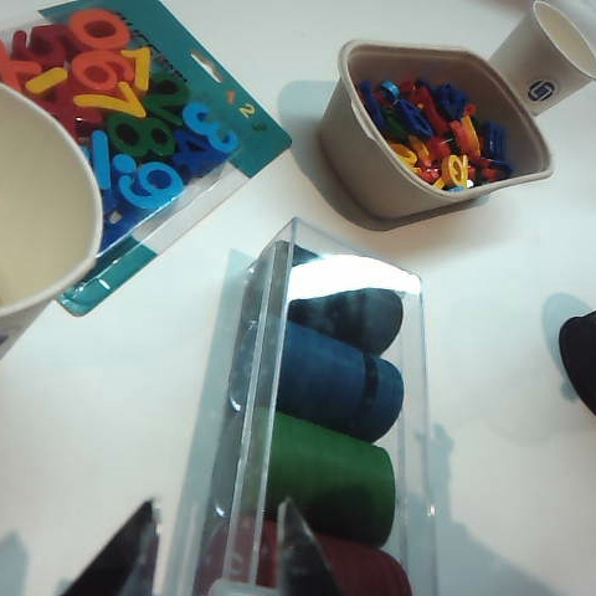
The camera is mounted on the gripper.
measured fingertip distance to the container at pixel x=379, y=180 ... 25.1 centimetres
